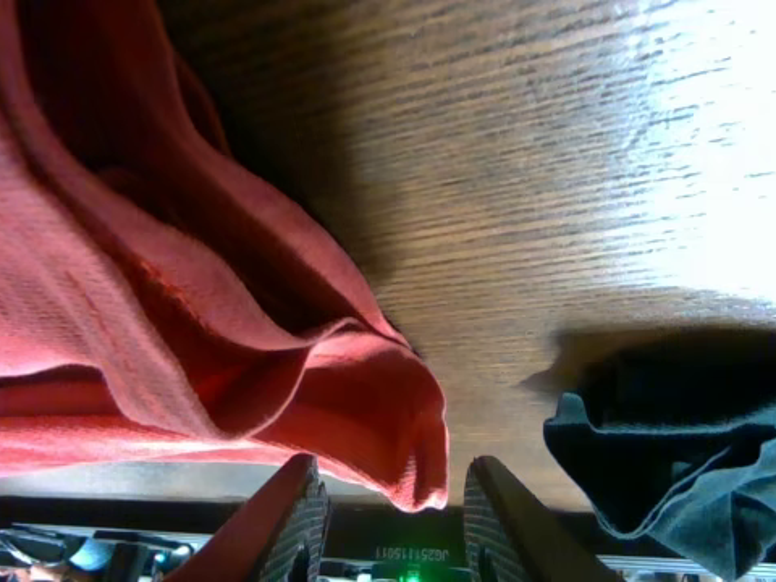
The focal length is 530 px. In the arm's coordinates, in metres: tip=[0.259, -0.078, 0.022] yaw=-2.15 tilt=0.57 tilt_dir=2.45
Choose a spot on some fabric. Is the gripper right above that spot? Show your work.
Fabric: pixel (131, 317)
Where the gripper would land: (402, 336)
Error right in the image ~ -0.029 m
Error up in the image ~ 0.049 m
Image right, in the arm's axes = (cos(yaw), sin(yaw)) = (cos(-2.15), sin(-2.15)) = (-0.547, -0.837)
Image up, in the arm's axes = (-sin(yaw), cos(yaw)) = (0.837, -0.547)
Move = error right * image right + error up * image up = -0.029 * (-0.547, -0.837) + 0.049 * (0.837, -0.547) = (0.057, -0.003) m
New position = tip + move = (0.259, -0.078) + (0.057, -0.003) = (0.316, -0.081) m
Length of the move = sqrt(0.057**2 + (-0.003)**2) = 0.057 m
Lined up (within 0.02 m)? 0.057 >= 0.02, so no
